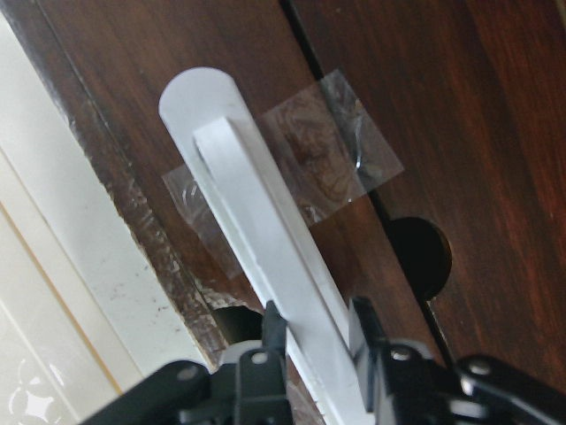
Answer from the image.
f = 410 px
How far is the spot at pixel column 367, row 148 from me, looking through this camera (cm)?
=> 16.9
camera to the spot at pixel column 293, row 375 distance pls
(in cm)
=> 17.8
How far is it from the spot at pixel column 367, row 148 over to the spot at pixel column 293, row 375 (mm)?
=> 101
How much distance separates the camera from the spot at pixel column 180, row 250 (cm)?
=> 16.7
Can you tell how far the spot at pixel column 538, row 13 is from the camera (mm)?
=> 167
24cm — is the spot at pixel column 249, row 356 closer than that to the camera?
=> Yes.
